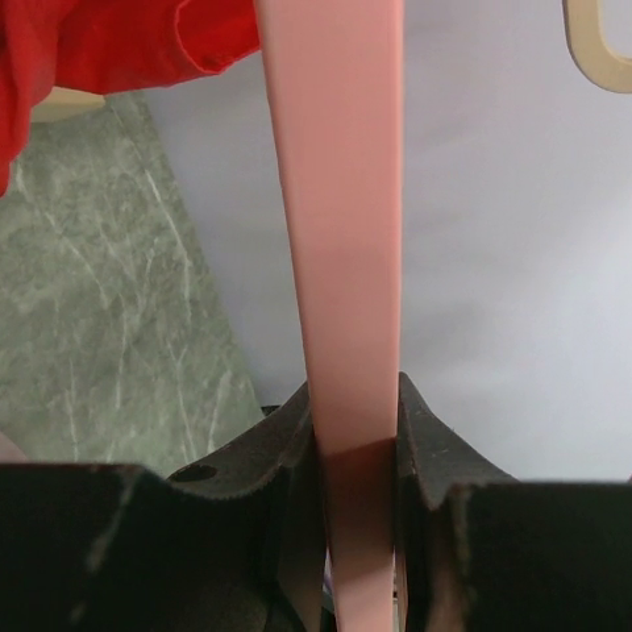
If the garment at [99, 46] were pushed sideways toward the image's nearest edge, would it go left or right? Format: JSON
=> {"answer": "left"}
If this photo were rotated 360 degrees, which side would the garment at [99, 46] be on, right or left? Format: JSON
=> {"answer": "left"}
